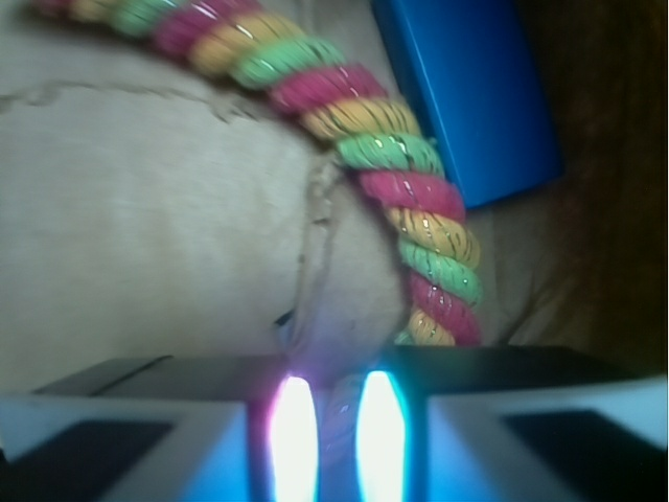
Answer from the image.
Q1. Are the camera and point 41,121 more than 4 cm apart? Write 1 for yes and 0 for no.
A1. 1

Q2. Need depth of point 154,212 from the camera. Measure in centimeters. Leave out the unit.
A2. 8.6

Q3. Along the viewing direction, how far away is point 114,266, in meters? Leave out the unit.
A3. 0.084

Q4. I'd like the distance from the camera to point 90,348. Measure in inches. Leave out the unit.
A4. 3.2

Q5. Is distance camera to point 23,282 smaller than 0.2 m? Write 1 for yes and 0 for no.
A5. 1

